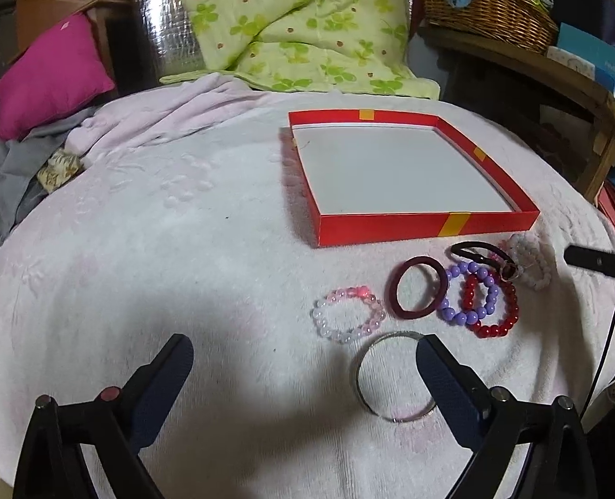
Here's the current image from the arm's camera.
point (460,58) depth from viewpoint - 31.6 in.
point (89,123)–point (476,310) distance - 30.4 in.
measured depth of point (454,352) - 6.3 in.
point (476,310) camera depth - 6.7 in.
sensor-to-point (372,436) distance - 5.1 in.
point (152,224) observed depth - 9.9 in.
